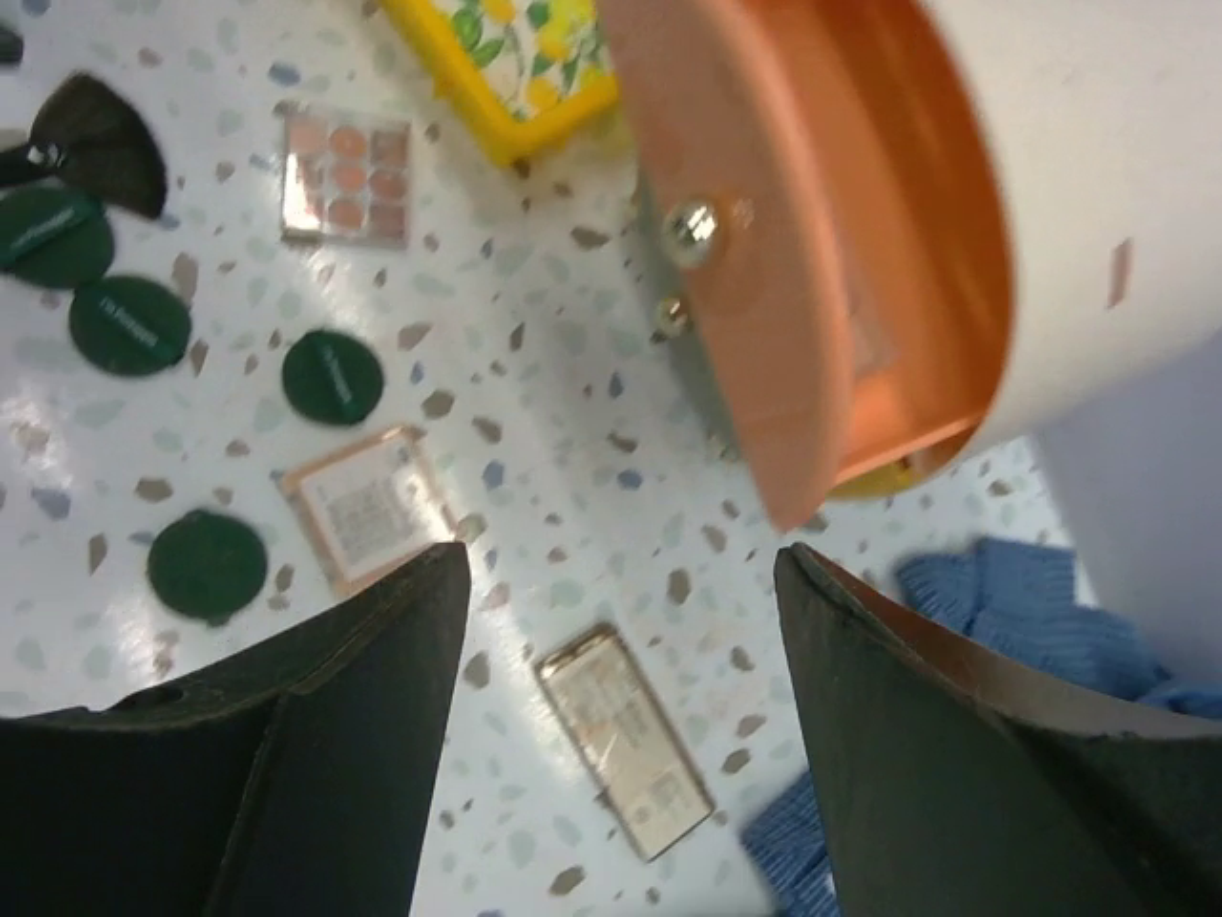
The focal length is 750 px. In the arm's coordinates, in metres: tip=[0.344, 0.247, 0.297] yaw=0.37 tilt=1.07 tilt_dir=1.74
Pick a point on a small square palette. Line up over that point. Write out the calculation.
Small square palette: pixel (346, 157)
Where the gripper would land: (443, 578)
Offset right in the picture ~ -0.064 m
Offset up in the picture ~ 0.227 m
Picture right, in the arm's axes = (cos(yaw), sin(yaw)) = (cos(0.37), sin(0.37)) = (0.932, 0.362)
Picture up, in the arm's axes = (-sin(yaw), cos(yaw)) = (-0.362, 0.932)
Move = offset right * picture right + offset up * picture up = -0.064 * (0.932, 0.362) + 0.227 * (-0.362, 0.932) = (-0.142, 0.188) m
Goal = tip + move = (0.344, 0.247) + (-0.142, 0.188) = (0.202, 0.435) m
Length of the move = sqrt((-0.142)**2 + 0.188**2) = 0.236 m
Already lined up (within 0.02 m)? 0.236 >= 0.02, so no
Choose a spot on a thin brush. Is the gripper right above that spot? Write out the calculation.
Thin brush: pixel (90, 142)
Where the gripper would land: (443, 578)
Offset right in the picture ~ -0.181 m
Offset up in the picture ~ 0.209 m
Picture right, in the arm's axes = (cos(yaw), sin(yaw)) = (cos(0.37), sin(0.37)) = (0.932, 0.362)
Picture up, in the arm's axes = (-sin(yaw), cos(yaw)) = (-0.362, 0.932)
Move = offset right * picture right + offset up * picture up = -0.181 * (0.932, 0.362) + 0.209 * (-0.362, 0.932) = (-0.244, 0.129) m
Goal = tip + move = (0.344, 0.247) + (-0.244, 0.129) = (0.100, 0.376) m
Length of the move = sqrt((-0.244)**2 + 0.129**2) = 0.276 m
Lined up (within 0.02 m)? 0.276 >= 0.02, so no
